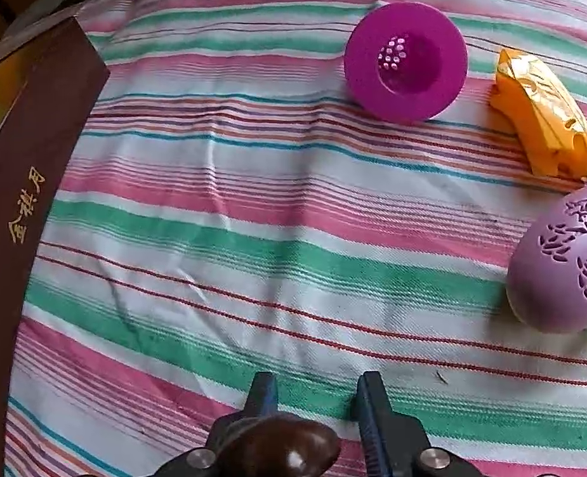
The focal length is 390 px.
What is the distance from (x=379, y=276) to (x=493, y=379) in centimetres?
5.4

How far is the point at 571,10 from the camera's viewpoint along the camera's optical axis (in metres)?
0.20

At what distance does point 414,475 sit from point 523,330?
0.238 feet

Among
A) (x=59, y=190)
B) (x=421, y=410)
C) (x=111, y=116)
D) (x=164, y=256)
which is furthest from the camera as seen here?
(x=111, y=116)

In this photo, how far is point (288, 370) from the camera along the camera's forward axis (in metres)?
0.12

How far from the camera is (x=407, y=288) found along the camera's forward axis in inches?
5.17

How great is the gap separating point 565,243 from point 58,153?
0.788 feet

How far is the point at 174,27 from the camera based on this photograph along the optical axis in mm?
259

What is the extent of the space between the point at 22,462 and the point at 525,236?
217 mm

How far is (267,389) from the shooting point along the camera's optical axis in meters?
0.11

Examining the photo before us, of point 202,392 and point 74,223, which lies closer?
point 202,392

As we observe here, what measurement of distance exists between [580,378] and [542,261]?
4.6 cm

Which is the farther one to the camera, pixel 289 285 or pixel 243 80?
pixel 243 80

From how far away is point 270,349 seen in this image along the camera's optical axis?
0.13 meters

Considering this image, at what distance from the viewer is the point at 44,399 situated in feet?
0.43

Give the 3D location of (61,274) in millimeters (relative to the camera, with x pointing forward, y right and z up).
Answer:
(161, -110, -14)

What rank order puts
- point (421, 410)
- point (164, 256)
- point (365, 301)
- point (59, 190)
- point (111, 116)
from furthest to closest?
point (111, 116)
point (59, 190)
point (164, 256)
point (365, 301)
point (421, 410)

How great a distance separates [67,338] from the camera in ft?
0.47

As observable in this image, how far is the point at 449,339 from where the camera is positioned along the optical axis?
0.12 meters

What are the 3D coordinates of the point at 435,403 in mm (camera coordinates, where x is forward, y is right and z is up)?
(110, 45, -52)

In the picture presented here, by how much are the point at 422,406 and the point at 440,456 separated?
0.04 meters

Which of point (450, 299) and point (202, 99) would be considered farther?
point (202, 99)

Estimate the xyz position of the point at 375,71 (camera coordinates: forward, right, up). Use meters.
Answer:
(0.156, 0.034, 0.073)
